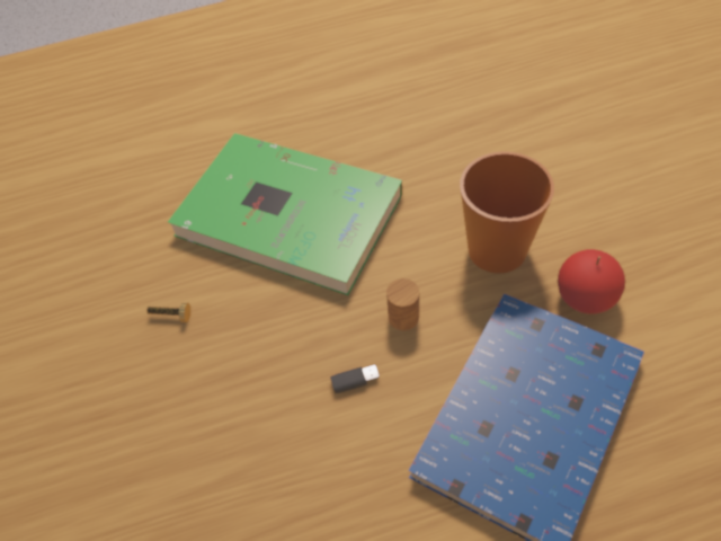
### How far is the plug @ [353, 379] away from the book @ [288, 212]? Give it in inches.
7.8in.

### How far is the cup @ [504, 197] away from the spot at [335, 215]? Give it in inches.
6.7in.

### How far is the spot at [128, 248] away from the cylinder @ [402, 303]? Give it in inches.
12.2in.

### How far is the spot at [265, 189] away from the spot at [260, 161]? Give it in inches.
1.7in.

